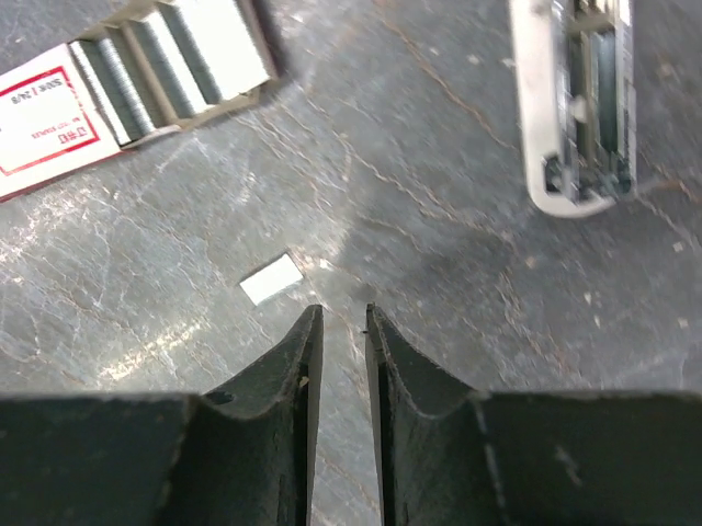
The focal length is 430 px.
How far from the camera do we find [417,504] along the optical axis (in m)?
0.06

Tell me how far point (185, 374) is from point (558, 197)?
0.586 feet

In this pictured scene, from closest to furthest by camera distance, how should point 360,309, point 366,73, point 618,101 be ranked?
point 618,101
point 366,73
point 360,309

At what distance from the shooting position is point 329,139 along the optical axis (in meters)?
0.15

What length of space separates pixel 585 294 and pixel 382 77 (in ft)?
0.35

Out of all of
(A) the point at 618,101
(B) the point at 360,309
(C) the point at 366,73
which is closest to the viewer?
(A) the point at 618,101

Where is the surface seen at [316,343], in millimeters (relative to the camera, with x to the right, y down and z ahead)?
(-9, 22, 116)

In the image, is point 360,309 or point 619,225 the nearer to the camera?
point 619,225

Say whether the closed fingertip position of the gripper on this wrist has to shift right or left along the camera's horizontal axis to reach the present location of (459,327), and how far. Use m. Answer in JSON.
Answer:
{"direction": "right", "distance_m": 0.046}

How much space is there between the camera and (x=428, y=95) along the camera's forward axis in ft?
0.47

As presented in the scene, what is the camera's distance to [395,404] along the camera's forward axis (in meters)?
0.07

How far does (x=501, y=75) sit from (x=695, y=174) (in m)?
0.07

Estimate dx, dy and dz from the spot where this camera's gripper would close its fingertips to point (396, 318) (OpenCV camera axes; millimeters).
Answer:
(22, 4, 26)

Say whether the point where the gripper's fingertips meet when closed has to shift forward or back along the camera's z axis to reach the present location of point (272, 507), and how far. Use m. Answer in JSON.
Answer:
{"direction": "back", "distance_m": 0.086}

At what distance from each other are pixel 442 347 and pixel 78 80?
16.9 cm

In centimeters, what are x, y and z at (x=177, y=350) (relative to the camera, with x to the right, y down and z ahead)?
(-8.1, 4.1, 20.2)

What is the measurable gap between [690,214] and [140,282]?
0.21 meters

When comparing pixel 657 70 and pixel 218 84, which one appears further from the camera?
pixel 218 84

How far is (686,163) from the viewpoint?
0.448ft

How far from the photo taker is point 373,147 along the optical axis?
151 mm

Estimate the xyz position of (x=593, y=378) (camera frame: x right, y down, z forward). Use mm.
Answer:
(98, 46, 171)

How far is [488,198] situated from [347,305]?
6.9cm

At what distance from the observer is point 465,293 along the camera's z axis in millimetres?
166

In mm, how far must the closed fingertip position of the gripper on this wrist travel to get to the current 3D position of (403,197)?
48

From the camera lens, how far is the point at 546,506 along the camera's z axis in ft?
0.10

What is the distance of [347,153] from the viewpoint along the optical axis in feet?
0.51

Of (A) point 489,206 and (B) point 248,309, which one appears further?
(B) point 248,309
